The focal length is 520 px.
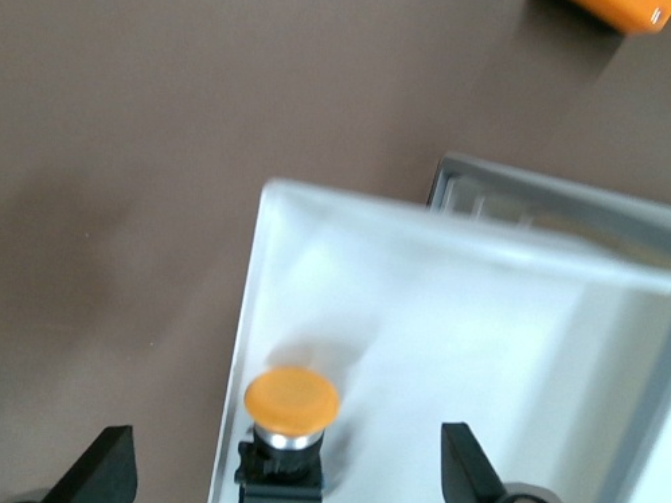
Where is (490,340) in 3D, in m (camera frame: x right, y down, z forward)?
(0.069, 0.040, 0.234)

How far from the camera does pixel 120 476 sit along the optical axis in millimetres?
138

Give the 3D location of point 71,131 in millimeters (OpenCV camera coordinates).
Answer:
(-204, -93, 393)

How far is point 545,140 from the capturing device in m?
0.427

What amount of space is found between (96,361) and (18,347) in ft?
0.216

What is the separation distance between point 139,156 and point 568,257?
0.326 m

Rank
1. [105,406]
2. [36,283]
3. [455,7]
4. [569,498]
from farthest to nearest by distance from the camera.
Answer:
[105,406]
[36,283]
[455,7]
[569,498]

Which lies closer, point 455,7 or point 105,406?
point 455,7

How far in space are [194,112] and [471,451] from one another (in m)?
0.343

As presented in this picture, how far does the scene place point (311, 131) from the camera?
41.2cm

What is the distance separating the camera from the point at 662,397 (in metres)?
0.206

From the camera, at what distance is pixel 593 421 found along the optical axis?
23.4 cm

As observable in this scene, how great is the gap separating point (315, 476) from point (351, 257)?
0.300 feet

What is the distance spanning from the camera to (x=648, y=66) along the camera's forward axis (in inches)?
16.36

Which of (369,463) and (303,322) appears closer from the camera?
(303,322)

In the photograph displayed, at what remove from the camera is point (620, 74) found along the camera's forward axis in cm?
41.4

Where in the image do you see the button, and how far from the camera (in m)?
(284, 459), 0.203 m

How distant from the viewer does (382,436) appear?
0.808 feet
